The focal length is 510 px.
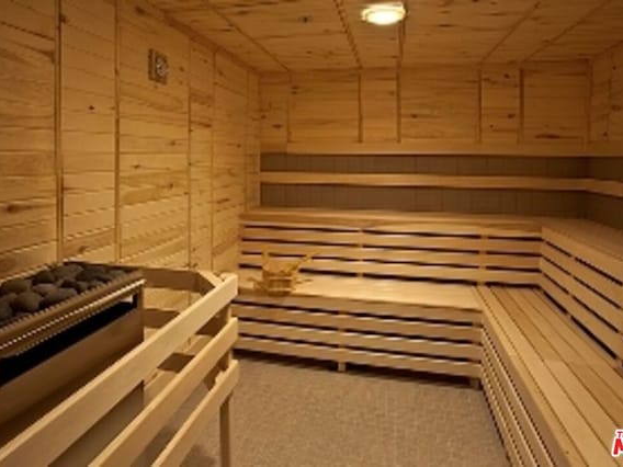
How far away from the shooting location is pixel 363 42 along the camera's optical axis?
3973mm

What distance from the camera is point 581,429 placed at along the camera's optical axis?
1.96 meters

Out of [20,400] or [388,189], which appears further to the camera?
[388,189]

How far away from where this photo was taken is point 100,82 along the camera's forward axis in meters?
2.66

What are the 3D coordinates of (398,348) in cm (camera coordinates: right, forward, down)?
(64, 374, 84)

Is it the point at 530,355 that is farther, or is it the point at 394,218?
the point at 394,218

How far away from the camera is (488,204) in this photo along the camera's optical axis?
4961mm

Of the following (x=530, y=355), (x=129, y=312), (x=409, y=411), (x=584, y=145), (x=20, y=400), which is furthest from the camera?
(x=584, y=145)

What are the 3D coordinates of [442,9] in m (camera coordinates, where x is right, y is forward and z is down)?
(0.81, 3.16, -1.39)

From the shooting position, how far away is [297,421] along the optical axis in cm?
314

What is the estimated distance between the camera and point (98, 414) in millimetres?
1300

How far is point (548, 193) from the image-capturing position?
484 cm

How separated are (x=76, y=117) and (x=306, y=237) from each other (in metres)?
2.49

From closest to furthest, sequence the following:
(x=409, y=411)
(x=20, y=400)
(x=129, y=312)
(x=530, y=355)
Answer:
(x=20, y=400)
(x=129, y=312)
(x=530, y=355)
(x=409, y=411)

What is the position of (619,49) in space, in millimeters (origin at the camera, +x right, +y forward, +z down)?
(2434, 4017, -1453)

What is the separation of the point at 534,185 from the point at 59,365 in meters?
4.39

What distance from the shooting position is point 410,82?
16.1 feet

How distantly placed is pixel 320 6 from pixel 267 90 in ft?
7.23

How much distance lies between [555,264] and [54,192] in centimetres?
333

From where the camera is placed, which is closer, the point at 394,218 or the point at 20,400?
the point at 20,400

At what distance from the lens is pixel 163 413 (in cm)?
165

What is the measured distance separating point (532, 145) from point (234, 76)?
2818mm

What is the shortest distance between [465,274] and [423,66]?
2.02 m
